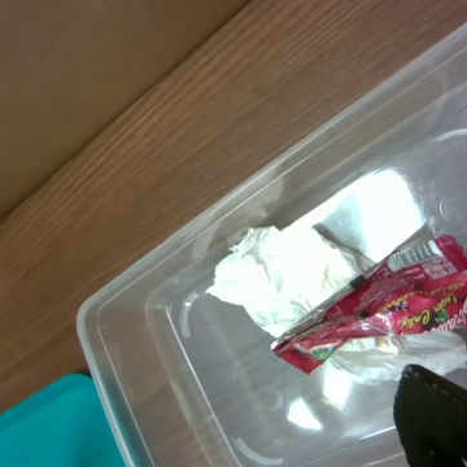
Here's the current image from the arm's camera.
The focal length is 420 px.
The remaining forward travel before the fingers are even with the red wrapper at (424, 293) is 13.9 cm.
The side offset from the fingertips to the red wrapper at (424, 293) works out to 13.6 cm to the right.
